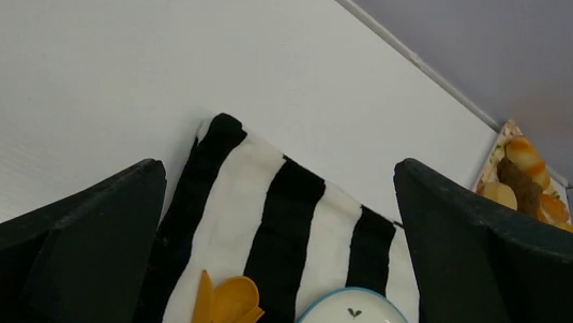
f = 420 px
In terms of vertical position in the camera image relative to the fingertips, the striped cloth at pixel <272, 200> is further down.
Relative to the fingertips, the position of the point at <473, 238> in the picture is lower.
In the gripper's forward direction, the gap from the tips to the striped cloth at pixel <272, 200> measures 111 millimeters.
